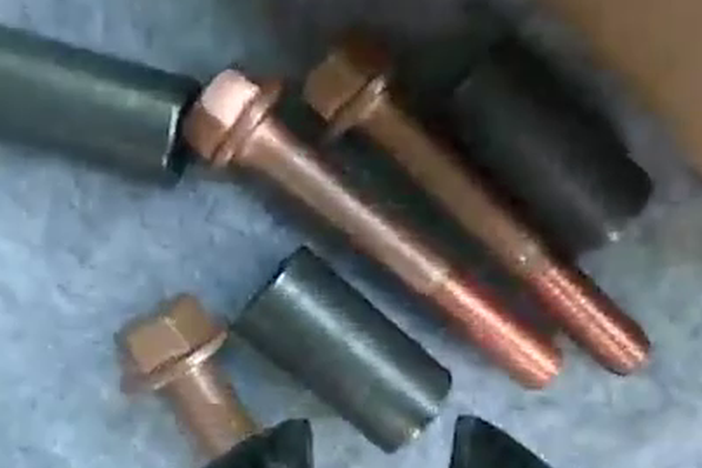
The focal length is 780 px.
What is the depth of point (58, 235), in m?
0.142
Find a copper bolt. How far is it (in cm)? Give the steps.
Position in the image: (233, 131)
Edges: (200, 96), (553, 343)
Size in the image = sqrt((553 - 200)^2 + (343 - 96)^2) = 431 px
Actual size: about 7.4 cm
Depth = focal length * actual size / size in the image = 780 * 7.4 / 431 = 13.4 cm
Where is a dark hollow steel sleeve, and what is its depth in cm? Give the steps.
Position in the image: (21, 87)
Edges: (56, 150), (82, 49)
Size in the image = sqrt((82 - 56)^2 + (150 - 49)^2) = 104 px
Actual size: about 1.7 cm
Depth = focal length * actual size / size in the image = 780 * 1.7 / 104 = 12.8 cm
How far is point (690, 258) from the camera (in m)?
0.146
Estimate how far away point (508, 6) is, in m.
0.138
